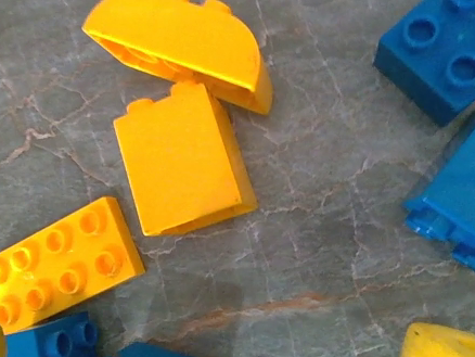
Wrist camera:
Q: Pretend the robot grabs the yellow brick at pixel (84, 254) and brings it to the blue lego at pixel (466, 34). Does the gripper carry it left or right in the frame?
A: Right.
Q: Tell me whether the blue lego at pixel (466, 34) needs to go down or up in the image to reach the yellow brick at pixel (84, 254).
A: Down.
